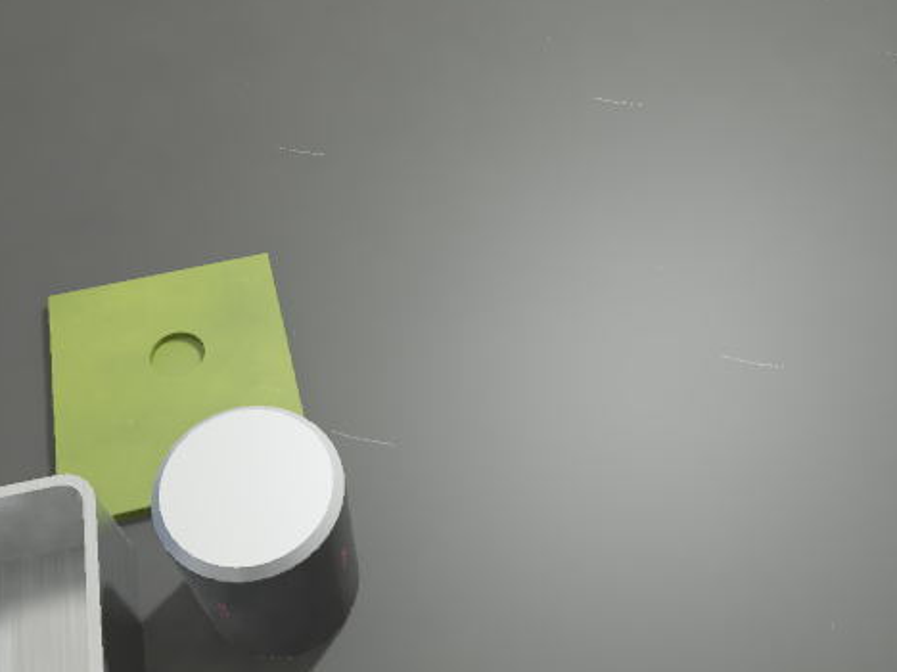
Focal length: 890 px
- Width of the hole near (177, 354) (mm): 30
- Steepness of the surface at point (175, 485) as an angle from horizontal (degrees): 0
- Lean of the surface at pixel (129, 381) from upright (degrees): 90
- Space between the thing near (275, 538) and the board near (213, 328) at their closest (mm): 16
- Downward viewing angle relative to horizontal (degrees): 55
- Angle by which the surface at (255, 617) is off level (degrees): 90
